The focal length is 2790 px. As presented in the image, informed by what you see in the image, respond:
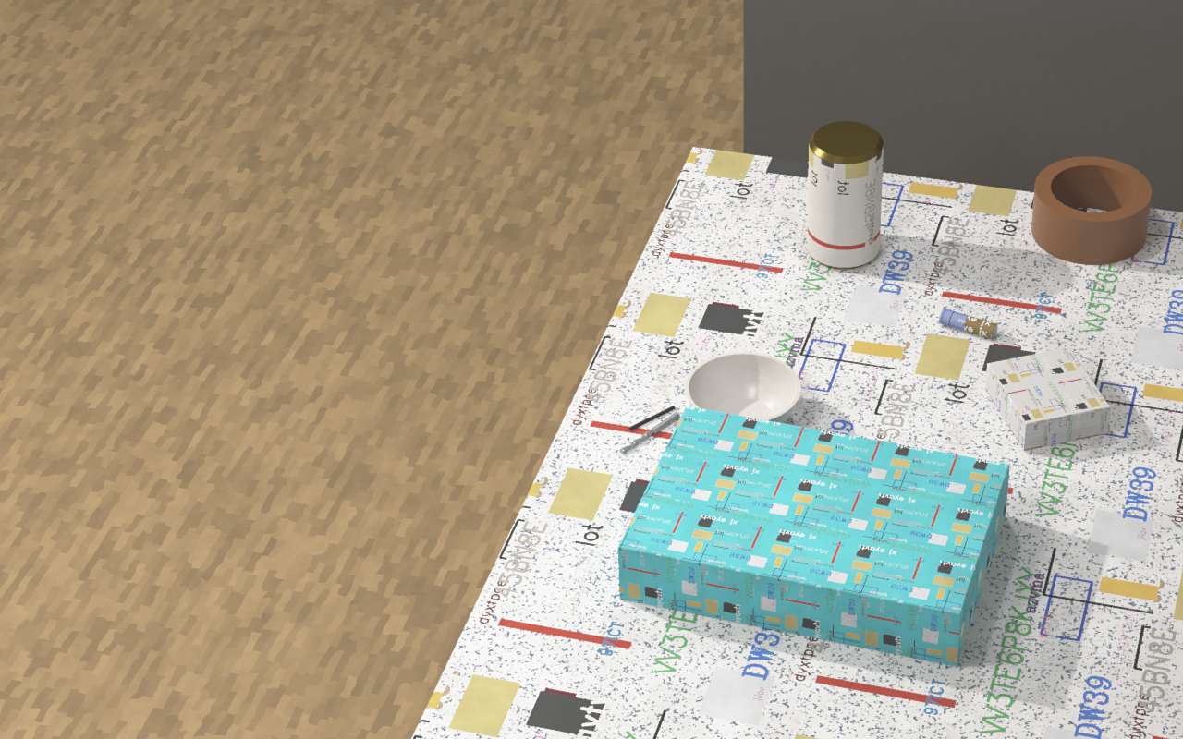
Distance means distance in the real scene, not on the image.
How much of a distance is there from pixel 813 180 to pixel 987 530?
451 millimetres

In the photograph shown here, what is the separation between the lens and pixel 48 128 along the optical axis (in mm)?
4461

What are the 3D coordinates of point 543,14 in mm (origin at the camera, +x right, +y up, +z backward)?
(-80, 598, -4691)

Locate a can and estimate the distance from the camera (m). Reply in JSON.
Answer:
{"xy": [845, 194], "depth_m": 2.466}

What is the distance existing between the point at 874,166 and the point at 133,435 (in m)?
1.659

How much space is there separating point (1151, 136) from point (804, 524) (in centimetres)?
84.5

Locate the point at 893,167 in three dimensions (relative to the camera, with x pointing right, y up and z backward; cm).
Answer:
(31.7, 21.2, -293.1)

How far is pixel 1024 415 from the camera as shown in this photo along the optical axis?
230.3 cm

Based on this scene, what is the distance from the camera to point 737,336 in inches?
96.35

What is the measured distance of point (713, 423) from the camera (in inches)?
89.21

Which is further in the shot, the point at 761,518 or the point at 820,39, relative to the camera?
the point at 820,39

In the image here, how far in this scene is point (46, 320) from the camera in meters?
4.056

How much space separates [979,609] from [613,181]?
219.5 cm

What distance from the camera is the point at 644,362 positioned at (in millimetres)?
2423

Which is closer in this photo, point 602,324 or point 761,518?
point 761,518

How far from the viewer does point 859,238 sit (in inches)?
98.33

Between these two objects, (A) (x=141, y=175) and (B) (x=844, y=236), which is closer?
(B) (x=844, y=236)

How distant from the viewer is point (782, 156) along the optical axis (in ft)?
9.720
